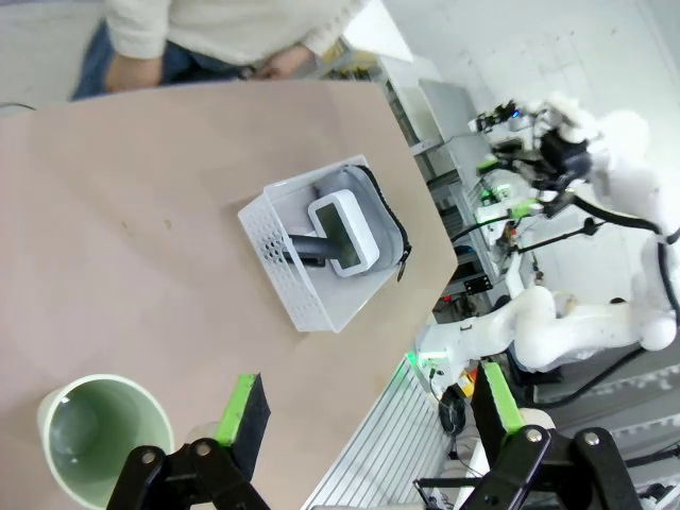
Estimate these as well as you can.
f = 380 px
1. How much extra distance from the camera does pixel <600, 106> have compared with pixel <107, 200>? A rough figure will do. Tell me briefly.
1859 mm behind.
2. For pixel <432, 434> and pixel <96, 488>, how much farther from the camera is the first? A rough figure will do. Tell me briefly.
by 854 mm
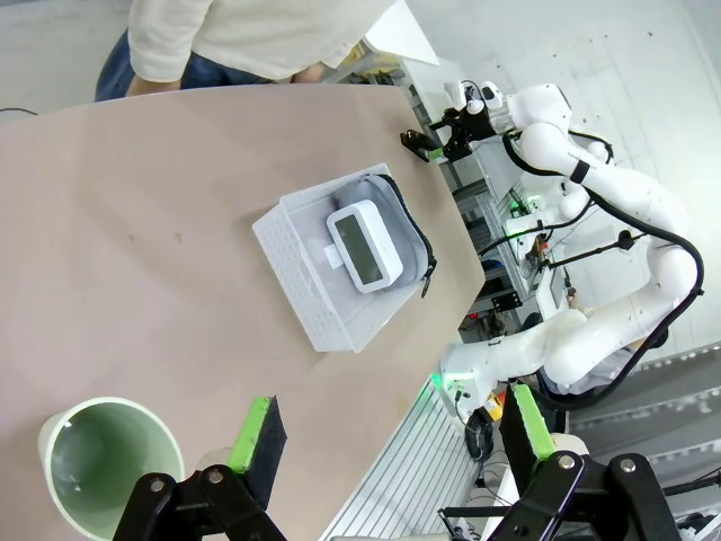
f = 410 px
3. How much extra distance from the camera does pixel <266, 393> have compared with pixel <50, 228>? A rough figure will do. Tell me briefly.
166 mm behind.
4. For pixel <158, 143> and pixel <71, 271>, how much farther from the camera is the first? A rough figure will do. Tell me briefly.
by 108 mm
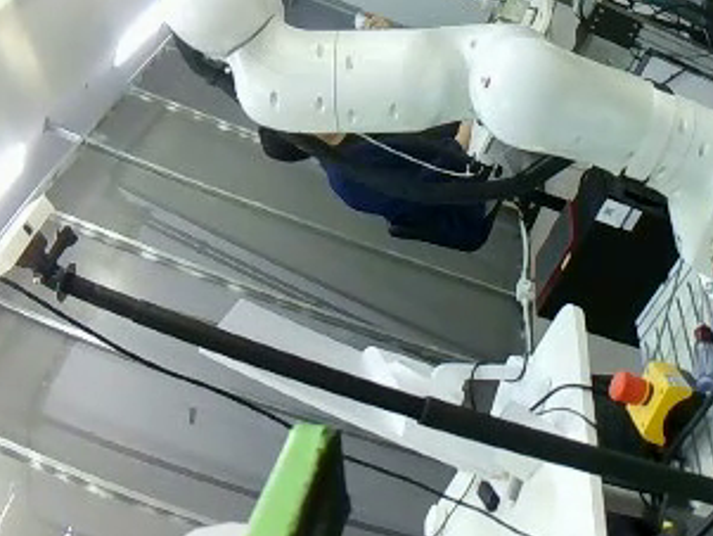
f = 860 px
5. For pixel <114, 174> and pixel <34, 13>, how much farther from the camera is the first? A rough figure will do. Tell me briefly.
by 602 mm
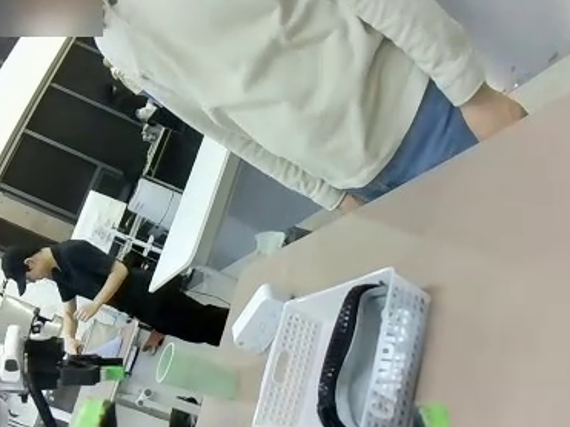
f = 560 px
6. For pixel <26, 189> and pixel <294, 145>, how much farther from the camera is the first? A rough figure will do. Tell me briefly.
by 3796 mm
